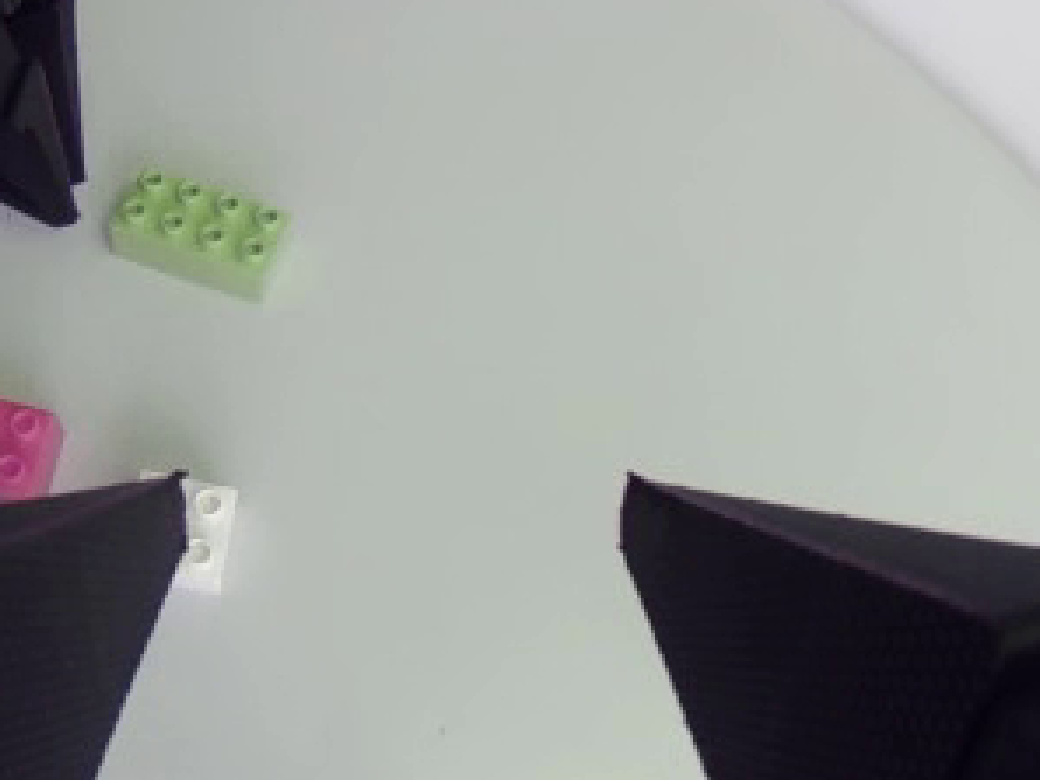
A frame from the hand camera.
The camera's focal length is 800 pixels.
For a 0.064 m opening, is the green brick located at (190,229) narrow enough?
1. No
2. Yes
2.

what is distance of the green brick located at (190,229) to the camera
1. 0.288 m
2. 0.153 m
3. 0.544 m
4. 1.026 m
1.

